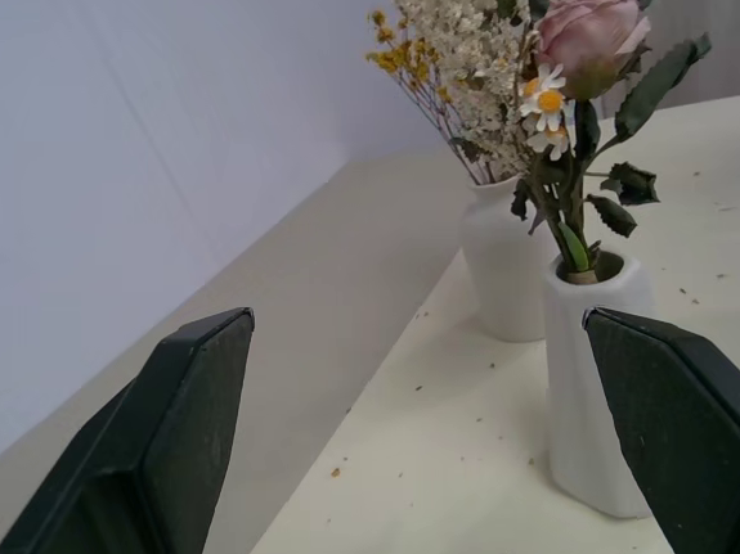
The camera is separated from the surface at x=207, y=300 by 29 inches.
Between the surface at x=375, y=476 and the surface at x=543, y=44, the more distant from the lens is the surface at x=375, y=476.
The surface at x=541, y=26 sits 8 inches from the camera.
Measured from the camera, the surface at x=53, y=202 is 24 inches away.
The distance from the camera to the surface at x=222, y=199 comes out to 32 inches.
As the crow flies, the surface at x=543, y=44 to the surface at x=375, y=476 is 12 inches.
